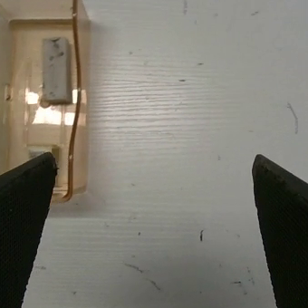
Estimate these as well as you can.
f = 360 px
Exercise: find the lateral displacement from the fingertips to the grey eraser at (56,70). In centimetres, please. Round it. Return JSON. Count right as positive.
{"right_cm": -9}
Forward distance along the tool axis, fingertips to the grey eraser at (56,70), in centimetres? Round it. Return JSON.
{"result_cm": 14}
